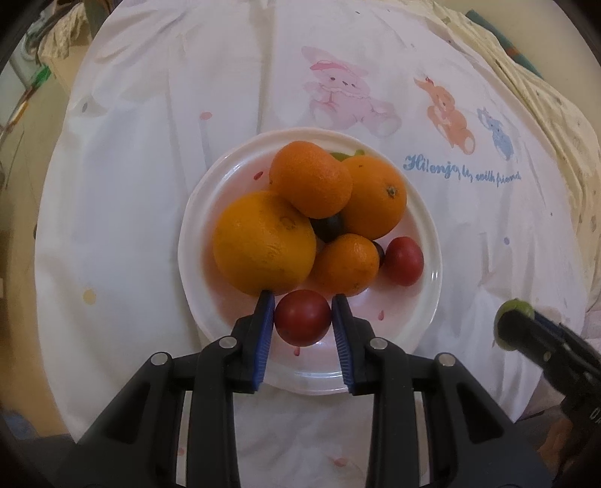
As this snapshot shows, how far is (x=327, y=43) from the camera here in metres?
0.237

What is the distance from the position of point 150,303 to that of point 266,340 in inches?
3.44

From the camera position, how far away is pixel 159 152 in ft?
0.474

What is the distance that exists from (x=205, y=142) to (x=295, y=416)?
0.721 ft

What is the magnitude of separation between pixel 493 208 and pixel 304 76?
0.289 meters

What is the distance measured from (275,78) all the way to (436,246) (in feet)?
0.731

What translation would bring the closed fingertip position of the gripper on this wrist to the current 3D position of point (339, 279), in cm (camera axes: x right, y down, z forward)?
(2.3, -1.1, 1.0)

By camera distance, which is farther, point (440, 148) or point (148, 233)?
point (440, 148)

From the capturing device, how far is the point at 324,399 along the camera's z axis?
14.1cm

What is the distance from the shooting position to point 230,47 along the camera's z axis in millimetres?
189

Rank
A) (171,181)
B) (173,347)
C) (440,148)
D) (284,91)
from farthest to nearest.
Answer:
(440,148) → (284,91) → (171,181) → (173,347)

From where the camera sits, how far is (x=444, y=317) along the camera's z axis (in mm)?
178

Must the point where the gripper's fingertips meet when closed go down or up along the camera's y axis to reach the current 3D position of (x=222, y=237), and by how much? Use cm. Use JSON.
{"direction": "up", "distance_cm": 3.7}

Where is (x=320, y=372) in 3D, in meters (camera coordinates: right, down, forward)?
(0.012, 0.084, 0.130)

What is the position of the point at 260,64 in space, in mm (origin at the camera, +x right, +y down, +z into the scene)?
(-45, -191, 193)

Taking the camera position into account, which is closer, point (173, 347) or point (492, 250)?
point (173, 347)

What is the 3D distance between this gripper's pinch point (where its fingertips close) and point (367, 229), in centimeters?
6.4

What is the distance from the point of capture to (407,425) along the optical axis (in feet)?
0.134

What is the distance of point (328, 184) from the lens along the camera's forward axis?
11.0 cm

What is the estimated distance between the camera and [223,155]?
0.492 feet

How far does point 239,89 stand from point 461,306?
302 mm

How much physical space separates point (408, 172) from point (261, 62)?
0.196 metres

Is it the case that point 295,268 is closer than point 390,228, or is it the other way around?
point 295,268

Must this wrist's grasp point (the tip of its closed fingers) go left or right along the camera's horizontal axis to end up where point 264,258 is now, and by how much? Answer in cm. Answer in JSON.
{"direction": "left", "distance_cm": 1.8}

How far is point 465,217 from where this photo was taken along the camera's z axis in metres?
0.207

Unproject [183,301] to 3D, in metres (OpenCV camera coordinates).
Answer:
(-0.076, 0.039, 0.130)

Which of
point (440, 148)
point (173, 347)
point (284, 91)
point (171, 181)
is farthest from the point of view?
point (440, 148)
